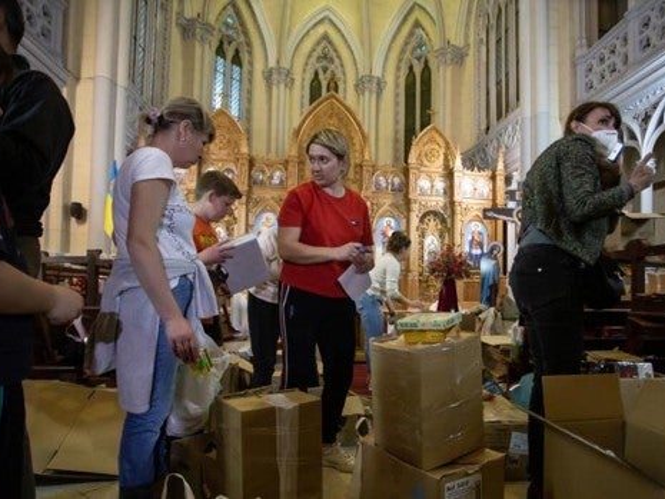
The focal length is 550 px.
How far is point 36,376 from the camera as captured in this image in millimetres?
3681

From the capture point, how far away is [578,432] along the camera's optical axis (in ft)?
5.02

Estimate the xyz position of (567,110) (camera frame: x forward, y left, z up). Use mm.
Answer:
(8627, -3819, 2261)

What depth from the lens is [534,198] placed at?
5.99 feet

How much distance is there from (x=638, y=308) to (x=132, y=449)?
2.82m

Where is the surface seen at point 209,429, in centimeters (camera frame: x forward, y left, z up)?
(203, 44, -66)

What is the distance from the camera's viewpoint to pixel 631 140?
7101 millimetres

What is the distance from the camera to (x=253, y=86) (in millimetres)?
14896

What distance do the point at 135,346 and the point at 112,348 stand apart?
2.9 inches

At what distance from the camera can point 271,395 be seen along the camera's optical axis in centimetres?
190

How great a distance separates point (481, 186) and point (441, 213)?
39.5 inches

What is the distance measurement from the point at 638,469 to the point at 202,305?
1253mm

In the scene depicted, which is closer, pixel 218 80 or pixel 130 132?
pixel 130 132

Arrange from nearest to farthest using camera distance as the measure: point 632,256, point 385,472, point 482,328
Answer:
point 385,472, point 632,256, point 482,328

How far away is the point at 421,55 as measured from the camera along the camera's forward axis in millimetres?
15458

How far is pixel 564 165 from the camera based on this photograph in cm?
175

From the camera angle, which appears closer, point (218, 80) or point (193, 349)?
point (193, 349)

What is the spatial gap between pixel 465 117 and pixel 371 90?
2.77 m

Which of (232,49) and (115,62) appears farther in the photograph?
(232,49)

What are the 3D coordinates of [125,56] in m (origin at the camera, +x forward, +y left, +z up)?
(8.50, 3.11, 2.91)

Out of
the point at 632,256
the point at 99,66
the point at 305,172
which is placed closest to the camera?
the point at 632,256

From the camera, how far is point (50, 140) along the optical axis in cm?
133

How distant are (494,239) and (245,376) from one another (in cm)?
890
